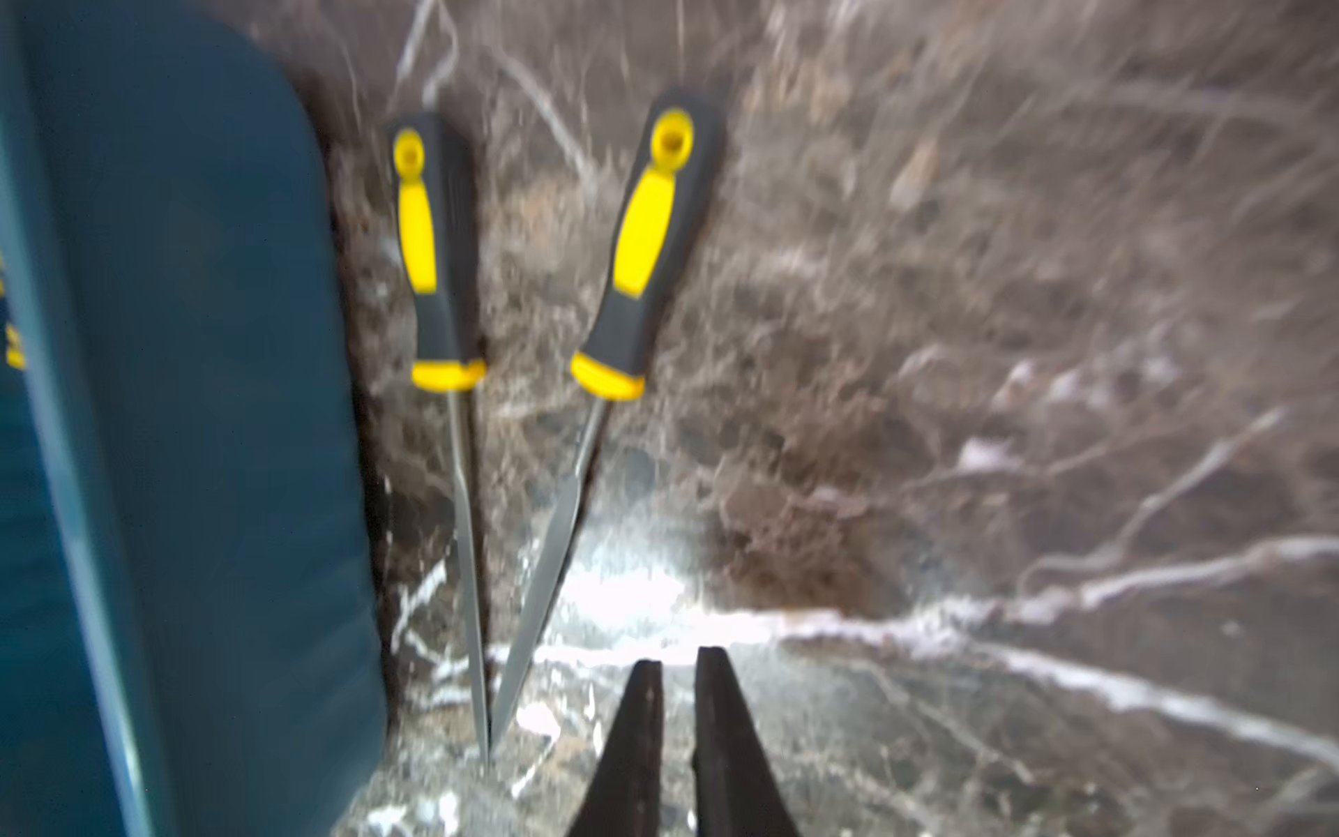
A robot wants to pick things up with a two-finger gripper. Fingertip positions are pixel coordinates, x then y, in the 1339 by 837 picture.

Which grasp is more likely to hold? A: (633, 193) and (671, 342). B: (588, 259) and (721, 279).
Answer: B

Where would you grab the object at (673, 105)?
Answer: [[579, 228], [735, 278]]

